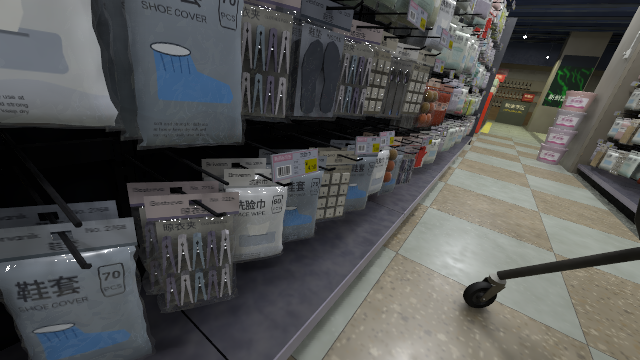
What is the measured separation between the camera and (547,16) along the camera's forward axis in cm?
605.1

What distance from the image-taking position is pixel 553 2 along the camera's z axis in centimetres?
548.7

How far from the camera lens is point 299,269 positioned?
69.1 centimetres

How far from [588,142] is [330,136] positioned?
3.483 meters

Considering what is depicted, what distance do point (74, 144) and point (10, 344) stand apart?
0.377m

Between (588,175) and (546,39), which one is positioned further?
(546,39)

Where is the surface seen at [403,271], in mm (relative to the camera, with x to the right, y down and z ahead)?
(312, 342, 931)

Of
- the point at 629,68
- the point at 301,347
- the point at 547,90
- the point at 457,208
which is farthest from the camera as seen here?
the point at 547,90

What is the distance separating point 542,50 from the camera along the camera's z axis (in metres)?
8.720

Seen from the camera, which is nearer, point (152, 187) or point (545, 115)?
point (152, 187)

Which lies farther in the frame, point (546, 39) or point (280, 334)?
point (546, 39)

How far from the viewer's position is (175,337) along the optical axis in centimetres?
47.7

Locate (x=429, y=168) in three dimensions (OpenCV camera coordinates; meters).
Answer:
(0.802, -0.084, 1.822)

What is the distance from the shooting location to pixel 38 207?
0.863ft

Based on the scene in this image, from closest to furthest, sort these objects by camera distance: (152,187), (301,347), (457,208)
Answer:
(152,187)
(301,347)
(457,208)

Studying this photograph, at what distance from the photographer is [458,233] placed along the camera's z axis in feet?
4.108

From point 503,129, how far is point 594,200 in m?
6.120

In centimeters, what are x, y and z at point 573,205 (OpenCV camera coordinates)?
(192.8, 19.4, 189.3)

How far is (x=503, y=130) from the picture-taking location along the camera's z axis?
6.879 metres

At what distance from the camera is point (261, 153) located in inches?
21.60

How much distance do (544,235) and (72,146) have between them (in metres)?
1.925

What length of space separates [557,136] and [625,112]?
23.71 inches

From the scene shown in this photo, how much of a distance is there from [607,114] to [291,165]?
3982 millimetres
